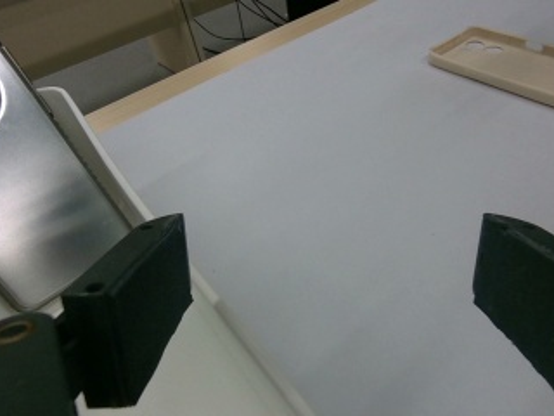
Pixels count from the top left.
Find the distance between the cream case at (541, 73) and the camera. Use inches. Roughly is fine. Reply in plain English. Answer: The camera is separated from the cream case at (541, 73) by 13 inches.
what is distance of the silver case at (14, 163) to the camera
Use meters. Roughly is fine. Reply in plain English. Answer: The z-distance from the camera to the silver case at (14, 163) is 0.23 meters.
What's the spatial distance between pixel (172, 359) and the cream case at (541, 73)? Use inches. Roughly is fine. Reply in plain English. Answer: The distance of pixel (172, 359) from the cream case at (541, 73) is about 15 inches.
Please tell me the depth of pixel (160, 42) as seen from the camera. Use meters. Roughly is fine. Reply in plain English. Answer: The estimated depth of pixel (160, 42) from the camera is 1.95 meters.
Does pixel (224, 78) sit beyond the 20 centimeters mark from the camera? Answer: Yep.
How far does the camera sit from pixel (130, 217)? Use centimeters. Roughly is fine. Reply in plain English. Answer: The depth of pixel (130, 217) is 25 centimeters.
